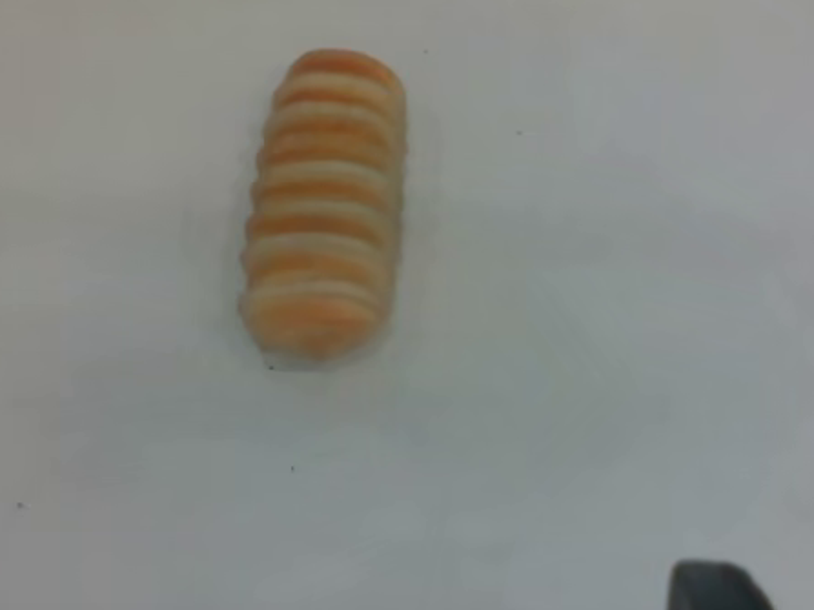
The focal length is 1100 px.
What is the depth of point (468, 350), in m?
0.469
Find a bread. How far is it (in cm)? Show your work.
Location: (323, 230)
Edges: (251, 196), (399, 214)
Size in the image = √((399 − 251)² + (214 − 196)²) = 149 px
Actual size ≈ 6.2 cm
Depth = focal length × actual size ÷ size in the image = 1100 × 6.2 ÷ 149 = 45.8 cm
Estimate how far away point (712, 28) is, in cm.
54.9
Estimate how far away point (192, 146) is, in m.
0.512
